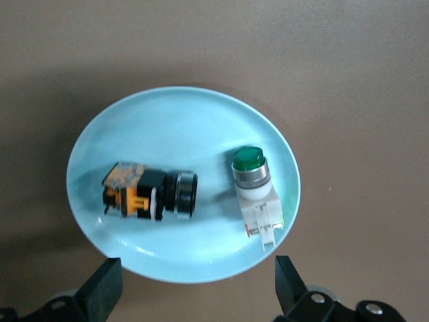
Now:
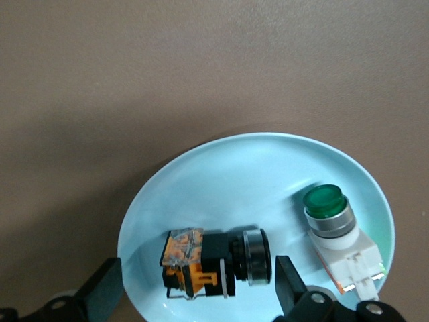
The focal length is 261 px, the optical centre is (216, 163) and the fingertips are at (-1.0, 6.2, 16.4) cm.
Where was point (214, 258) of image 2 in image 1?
[148, 186]
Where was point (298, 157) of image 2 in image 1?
[236, 119]
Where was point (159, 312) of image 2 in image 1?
[95, 227]
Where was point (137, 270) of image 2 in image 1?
[83, 191]
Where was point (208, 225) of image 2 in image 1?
[151, 163]
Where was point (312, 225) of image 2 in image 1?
[235, 176]
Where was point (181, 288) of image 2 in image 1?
[118, 207]
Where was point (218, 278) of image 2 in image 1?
[149, 203]
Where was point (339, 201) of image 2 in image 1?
[258, 159]
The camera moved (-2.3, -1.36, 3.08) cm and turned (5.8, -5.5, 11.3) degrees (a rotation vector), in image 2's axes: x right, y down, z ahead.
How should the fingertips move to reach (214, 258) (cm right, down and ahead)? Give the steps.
Same point in image 1: (148, 186)
Lens distortion: small
With the camera's turn undone = (148, 186) rotated by (-5.8, 5.5, -11.3) degrees = (182, 223)
Shift in y = 223 − 258 = -35 px
Pixels from centre = 223 − 163 = 60 px
Depth = (focal length × move down − pixels from centre × move ahead) ÷ shift = (261 × (-1.36) − 60 × 3.08) ÷ (-35) = (-354.96 − 184.8) ÷ (-35) = -539.76 ÷ (-35) = 15.4 cm
Right of the camera = (x − centre x) × depth ÷ focal length = (214 − 216) × 15.4 ÷ 261 = -0.1 cm
Down from the camera = (y − centre y) × depth ÷ focal length = (258 − 163) × 15.4 ÷ 261 = 5.6 cm
From the fingertips = (right, down, depth) − fingertips = (-0.1, 5.6, 15.4) − (-1.0, 6.2, 16.4) = (0.9, -0.6, -1.0) cm
Would closing now pinch that exact spot? yes
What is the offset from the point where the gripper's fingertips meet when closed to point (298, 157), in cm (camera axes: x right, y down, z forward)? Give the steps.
Same point in image 1: (236, 119)
Lens distortion: small
With the camera's turn undone = (236, 119) rotated by (-5.8, 5.5, -11.3) degrees = (254, 140)
Shift in x = 254 − 298 = -44 px
Pixels from centre = 254 − 216 = 38 px
Depth = (focal length × move right − pixels from centre × move ahead) ÷ shift = (261 × (-2.3) − 38 × 3.08) ÷ (-44) = (-600.3 − 117.04) ÷ (-44) = -717.34 ÷ (-44) = 16.3 cm
Right of the camera = (x − centre x) × depth ÷ focal length = (298 − 216) × 16.3 ÷ 261 = 5.1 cm
Down from the camera = (y − centre y) × depth ÷ focal length = (157 − 163) × 16.3 ÷ 261 = -0.4 cm
From the fingertips = (right, down, depth) − fingertips = (5.1, -0.4, 16.3) − (-1.0, 6.2, 16.4) = (6.1, -6.6, -0.1) cm
Would closing now pinch that exact spot? no
